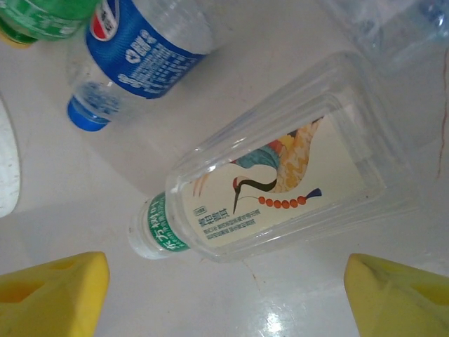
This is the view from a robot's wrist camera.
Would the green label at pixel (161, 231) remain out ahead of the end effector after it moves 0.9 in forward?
yes

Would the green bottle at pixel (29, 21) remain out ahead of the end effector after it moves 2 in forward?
yes

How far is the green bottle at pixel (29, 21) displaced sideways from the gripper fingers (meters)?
left: 0.137 m

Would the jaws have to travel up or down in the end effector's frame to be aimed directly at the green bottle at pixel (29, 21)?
up

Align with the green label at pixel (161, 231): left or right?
left

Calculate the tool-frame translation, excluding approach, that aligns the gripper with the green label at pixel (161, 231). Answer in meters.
left: 0.036 m / down: 0.029 m

